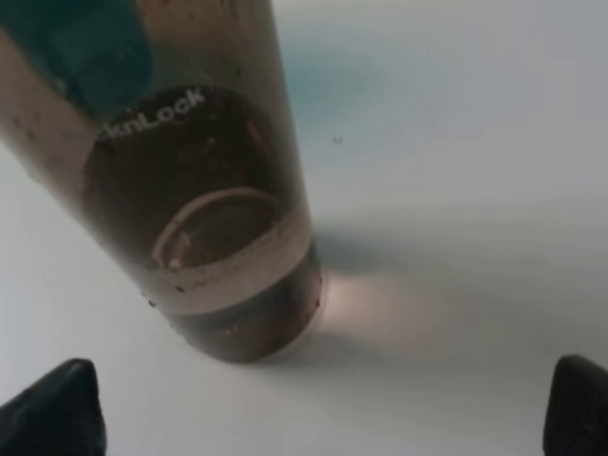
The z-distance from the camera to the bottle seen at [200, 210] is 13.0 cm.
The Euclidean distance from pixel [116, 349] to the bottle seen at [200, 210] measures 12.1 cm.
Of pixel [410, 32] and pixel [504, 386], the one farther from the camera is pixel [410, 32].
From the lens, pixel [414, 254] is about 23.7 cm away.
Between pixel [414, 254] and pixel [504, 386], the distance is 6.0 cm.
